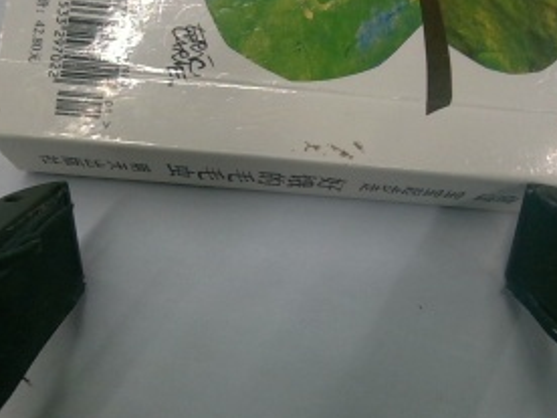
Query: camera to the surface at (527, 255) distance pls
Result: Looks like 8.1 cm.
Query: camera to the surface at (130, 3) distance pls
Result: Looks like 9.4 cm.
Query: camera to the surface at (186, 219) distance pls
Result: Looks like 10.0 cm.
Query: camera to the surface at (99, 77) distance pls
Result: Looks like 9.0 cm.
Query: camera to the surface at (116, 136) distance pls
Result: Looks like 8.8 cm.
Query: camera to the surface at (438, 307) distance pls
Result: Looks like 9.6 cm.
